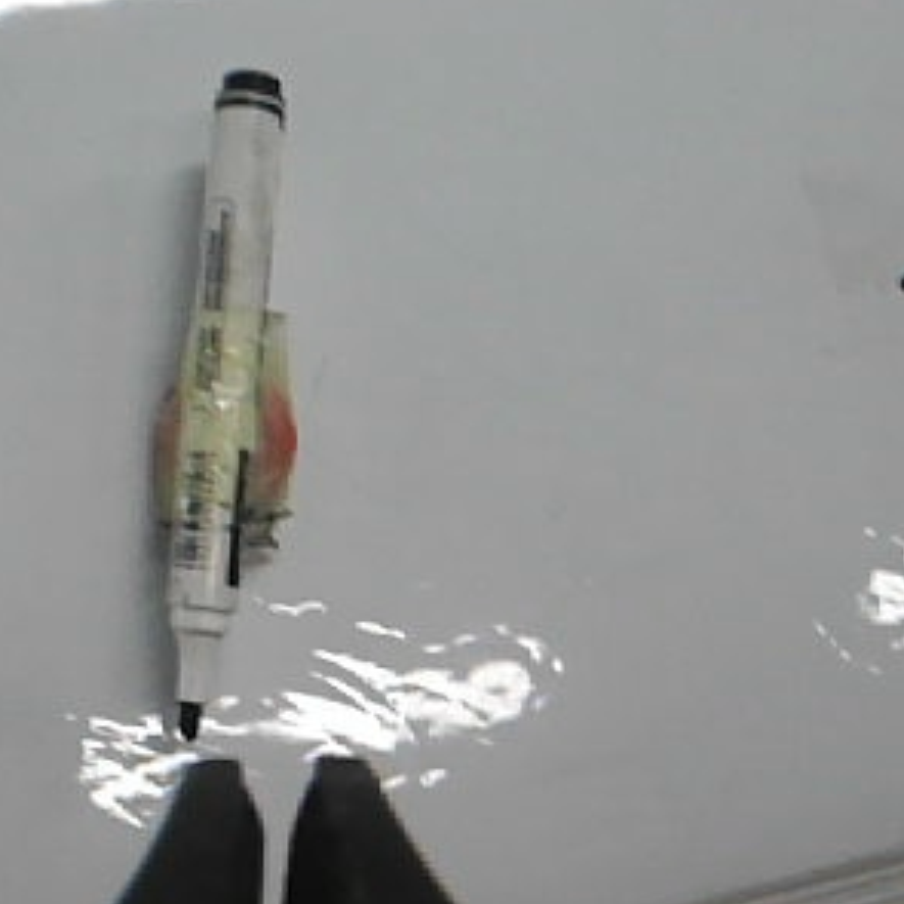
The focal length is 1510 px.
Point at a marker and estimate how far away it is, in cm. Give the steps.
Position in the image: (249, 117)
Opposite edges: (191, 737), (246, 71)
Size in the image = √((246 - 191)² + (737 - 71)²) = 668 px
Physical size ≈ 13.5 cm
Depth = focal length · physical size / size in the image = 1510 · 13.5 / 668 = 30.5 cm
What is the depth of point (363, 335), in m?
0.34
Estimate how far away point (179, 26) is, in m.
0.34
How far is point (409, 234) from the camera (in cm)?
34.2
